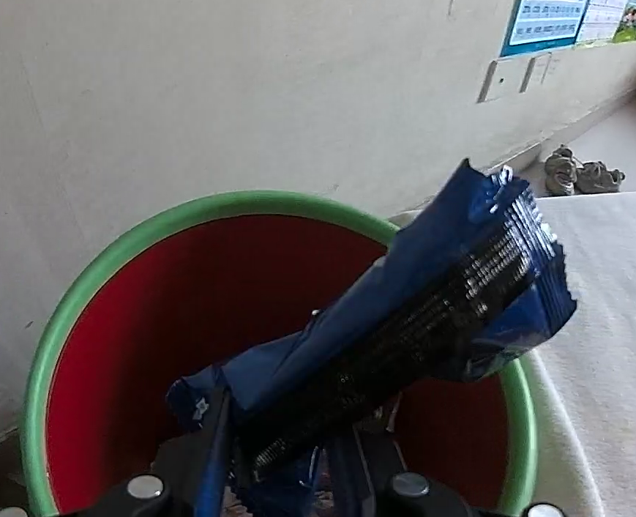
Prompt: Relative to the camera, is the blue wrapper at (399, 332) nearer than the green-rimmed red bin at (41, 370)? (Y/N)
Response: Y.

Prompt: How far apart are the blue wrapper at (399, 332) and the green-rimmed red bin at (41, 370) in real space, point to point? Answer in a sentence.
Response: I get 17.5 centimetres.

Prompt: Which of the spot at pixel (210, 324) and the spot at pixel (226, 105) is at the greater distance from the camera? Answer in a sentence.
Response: The spot at pixel (226, 105) is more distant.

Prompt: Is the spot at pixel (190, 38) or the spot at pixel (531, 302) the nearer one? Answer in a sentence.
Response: I'd say the spot at pixel (531, 302).

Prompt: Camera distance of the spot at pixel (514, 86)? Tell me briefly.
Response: 80.9 centimetres, roughly.

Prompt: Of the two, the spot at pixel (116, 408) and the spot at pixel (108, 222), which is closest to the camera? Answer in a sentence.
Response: It looks like the spot at pixel (116, 408) is nearer.

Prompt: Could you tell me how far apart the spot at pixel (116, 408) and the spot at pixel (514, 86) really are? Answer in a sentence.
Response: It's about 88.8 centimetres.

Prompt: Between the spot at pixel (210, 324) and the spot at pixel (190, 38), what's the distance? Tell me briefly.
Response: Approximately 24.2 centimetres.

